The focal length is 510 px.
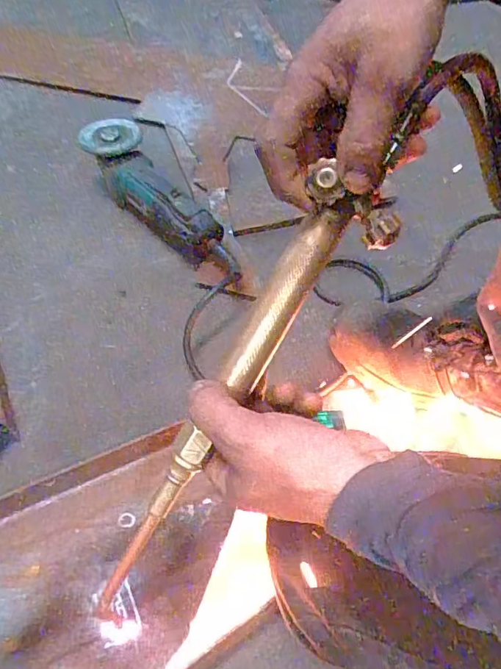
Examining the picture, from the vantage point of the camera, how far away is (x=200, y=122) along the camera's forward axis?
3.235ft

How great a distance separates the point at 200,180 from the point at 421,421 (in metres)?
0.529

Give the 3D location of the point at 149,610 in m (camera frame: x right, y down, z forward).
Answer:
(-0.080, 0.219, 0.408)

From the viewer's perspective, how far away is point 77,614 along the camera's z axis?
1.326 ft

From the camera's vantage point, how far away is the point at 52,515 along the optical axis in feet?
1.473

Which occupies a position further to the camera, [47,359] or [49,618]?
[47,359]

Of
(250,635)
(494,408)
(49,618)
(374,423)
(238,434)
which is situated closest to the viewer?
(238,434)

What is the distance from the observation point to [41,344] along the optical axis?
25.90 inches

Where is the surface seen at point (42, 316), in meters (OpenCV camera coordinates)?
(-0.277, -0.024, 0.686)

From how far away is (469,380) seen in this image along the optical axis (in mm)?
540

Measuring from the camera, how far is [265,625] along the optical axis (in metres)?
0.464

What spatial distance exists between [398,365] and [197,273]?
0.302 meters

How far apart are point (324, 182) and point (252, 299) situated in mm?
414

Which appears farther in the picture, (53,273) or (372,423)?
(53,273)

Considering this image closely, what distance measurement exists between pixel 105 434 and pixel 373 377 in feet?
1.045

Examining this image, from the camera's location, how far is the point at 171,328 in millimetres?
696

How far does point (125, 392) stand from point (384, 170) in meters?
0.423

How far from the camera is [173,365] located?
658 mm

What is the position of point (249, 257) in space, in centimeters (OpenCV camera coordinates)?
(-0.2, -11.2, 75.3)

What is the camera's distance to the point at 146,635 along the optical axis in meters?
0.397

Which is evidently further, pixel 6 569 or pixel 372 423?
pixel 372 423

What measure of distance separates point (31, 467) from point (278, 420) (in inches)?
14.45

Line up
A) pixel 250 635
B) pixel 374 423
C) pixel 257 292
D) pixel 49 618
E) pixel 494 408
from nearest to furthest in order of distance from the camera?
1. pixel 49 618
2. pixel 250 635
3. pixel 494 408
4. pixel 374 423
5. pixel 257 292
